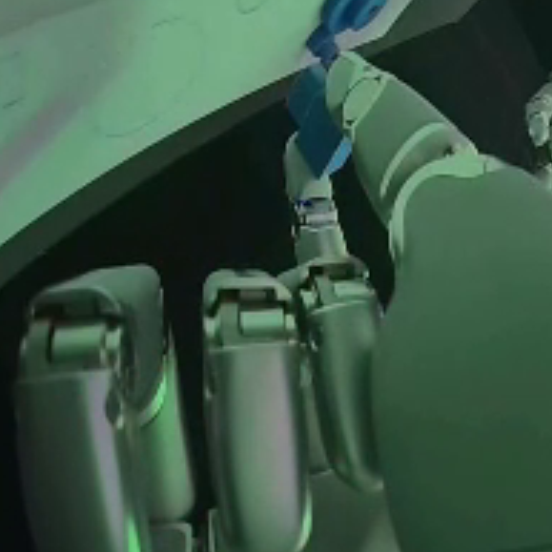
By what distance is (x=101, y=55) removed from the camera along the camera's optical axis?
13.4 cm

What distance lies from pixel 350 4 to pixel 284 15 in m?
0.050

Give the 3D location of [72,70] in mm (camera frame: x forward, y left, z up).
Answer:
(129, 78, 56)

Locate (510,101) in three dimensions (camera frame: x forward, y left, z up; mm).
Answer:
(1336, -958, 596)

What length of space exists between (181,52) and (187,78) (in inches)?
0.89

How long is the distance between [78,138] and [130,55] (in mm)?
41

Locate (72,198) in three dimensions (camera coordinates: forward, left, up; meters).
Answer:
(0.215, 0.119, 0.032)

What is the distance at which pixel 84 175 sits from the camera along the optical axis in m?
0.194

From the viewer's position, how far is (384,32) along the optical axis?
1.240 ft

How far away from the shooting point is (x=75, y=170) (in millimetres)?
183

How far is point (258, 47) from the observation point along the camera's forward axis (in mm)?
222

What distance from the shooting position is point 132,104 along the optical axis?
178 millimetres

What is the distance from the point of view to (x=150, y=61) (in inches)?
6.35

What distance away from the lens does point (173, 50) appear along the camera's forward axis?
0.166 m

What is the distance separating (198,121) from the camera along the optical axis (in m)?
0.264
